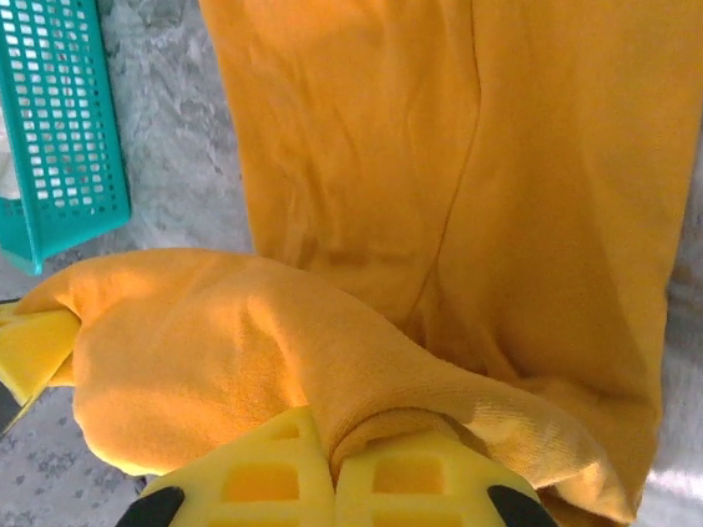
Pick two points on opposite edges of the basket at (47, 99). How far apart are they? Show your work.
Physical span ≈ 10.8 cm
Opposite edges: (3, 111), (112, 98)
Apparent span = √((112 − 3)² + (111 − 98)²) = 110 px
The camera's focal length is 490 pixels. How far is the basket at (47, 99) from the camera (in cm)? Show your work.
Depth = focal length × physical span / apparent span = 490 × 10.8 / 110 = 48.1 cm
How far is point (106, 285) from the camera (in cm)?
20.2
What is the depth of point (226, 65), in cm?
30.4
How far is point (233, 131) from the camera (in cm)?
34.3
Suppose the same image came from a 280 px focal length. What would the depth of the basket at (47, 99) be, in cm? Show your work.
Depth = focal length × physical span / apparent span = 280 × 10.8 / 110 = 27.5 cm
